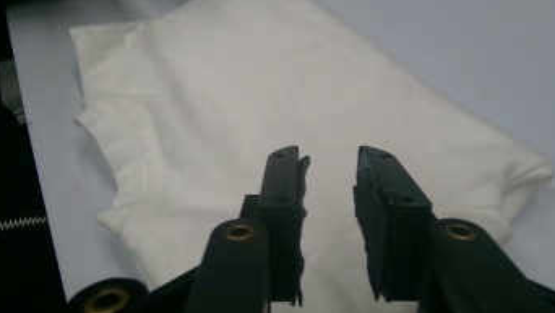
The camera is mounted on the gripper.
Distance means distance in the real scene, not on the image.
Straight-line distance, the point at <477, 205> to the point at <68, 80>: 28.3cm.
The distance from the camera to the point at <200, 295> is 5.6cm.
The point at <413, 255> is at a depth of 7.2cm.
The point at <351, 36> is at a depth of 25.1cm.
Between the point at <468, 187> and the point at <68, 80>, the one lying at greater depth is the point at <68, 80>.
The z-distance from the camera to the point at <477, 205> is 15.6cm.
